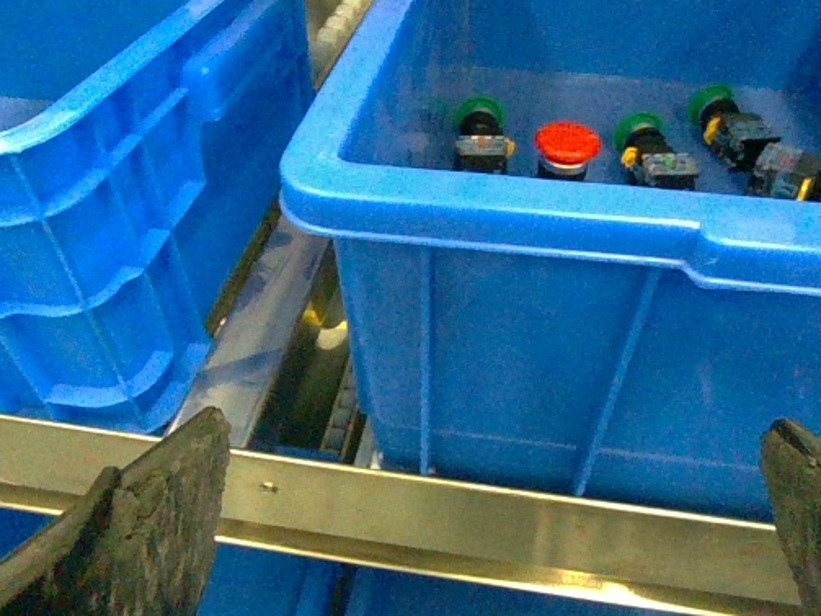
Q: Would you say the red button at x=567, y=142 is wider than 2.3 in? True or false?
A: False
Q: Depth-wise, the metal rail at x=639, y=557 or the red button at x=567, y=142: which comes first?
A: The metal rail
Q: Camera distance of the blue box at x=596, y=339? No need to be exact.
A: 8 in
